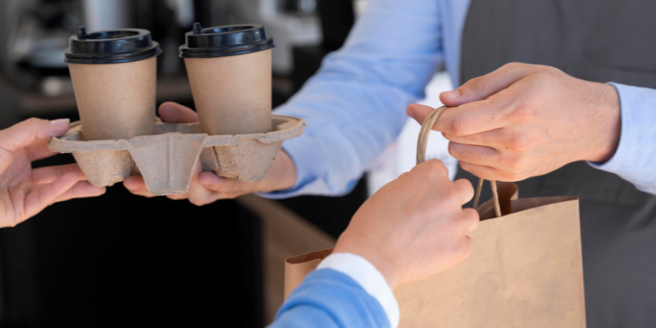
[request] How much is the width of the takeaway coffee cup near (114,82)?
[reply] 9.4 centimeters
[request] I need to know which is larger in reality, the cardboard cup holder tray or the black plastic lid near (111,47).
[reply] It'd be the cardboard cup holder tray.
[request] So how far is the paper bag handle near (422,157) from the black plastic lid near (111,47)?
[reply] Best guess: 27.4 centimeters.
